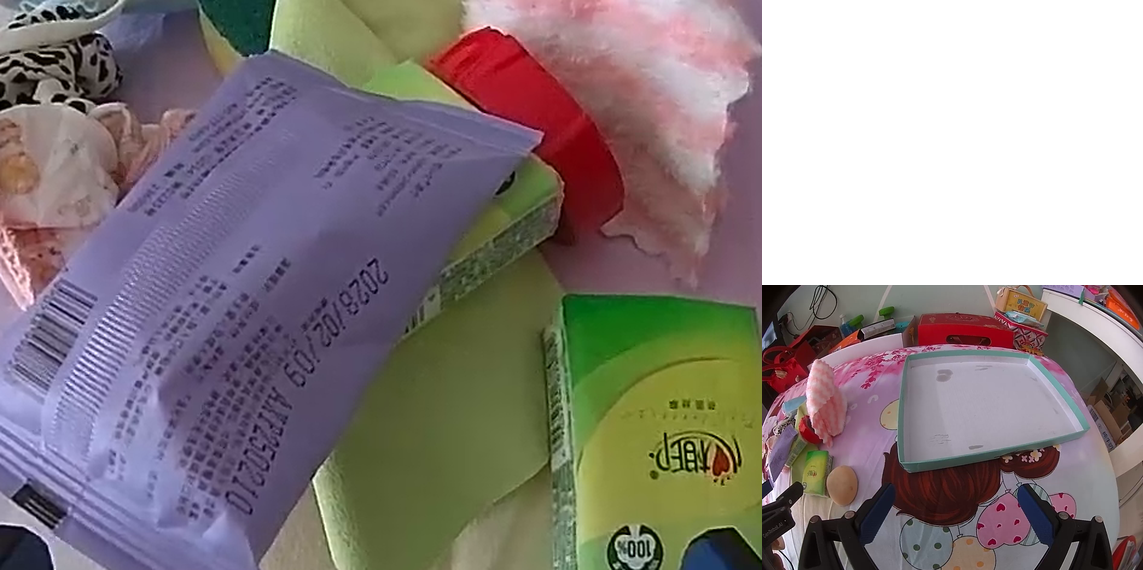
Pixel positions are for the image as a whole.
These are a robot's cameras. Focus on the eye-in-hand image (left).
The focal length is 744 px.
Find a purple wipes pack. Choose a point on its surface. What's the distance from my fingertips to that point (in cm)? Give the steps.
Where the fingertips would meet: pixel (360, 516), depth ≈ 13.1 cm
Purple wipes pack: pixel (233, 327), depth ≈ 10.7 cm
Forward = object depth − fingertip depth = 10.7 − 13.1 = -2.4 cm
Right of the fingertips ≈ -1.8 cm
Down from the fingertips ≈ -3.4 cm
Distance = √(forward² + right² + down²) = √((-2.4)² + (-1.8)² + (-3.4)²) = 4.5 cm
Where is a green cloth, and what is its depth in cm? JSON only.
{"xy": [427, 447], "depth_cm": 14.5}
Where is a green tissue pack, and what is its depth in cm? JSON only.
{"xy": [662, 447], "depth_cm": 13.4}
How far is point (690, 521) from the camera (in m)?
0.127
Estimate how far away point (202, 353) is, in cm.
10.4
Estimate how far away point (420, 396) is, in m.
0.147
